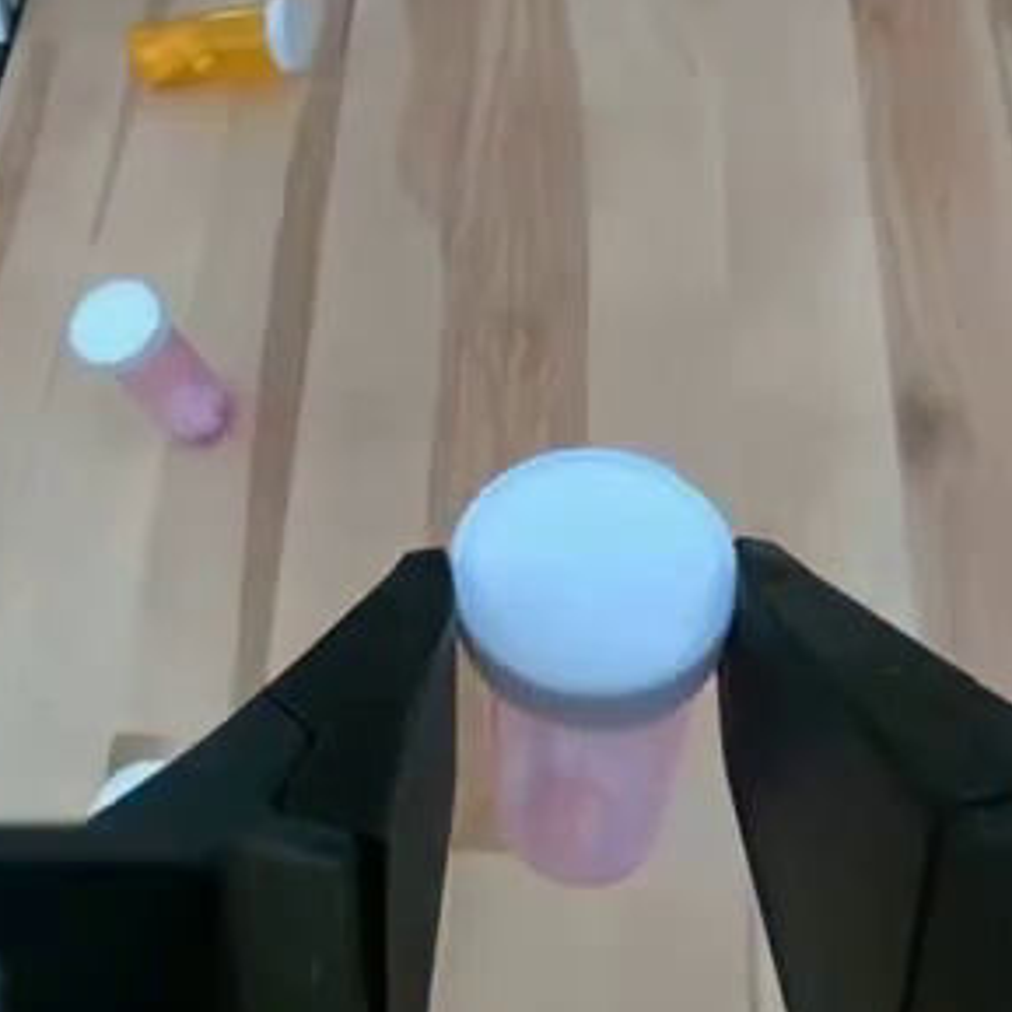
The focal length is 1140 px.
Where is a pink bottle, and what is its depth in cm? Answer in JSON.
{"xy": [579, 688], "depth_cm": 9.6}
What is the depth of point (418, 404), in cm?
35.2
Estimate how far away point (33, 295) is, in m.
0.398
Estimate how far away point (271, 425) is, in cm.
35.9
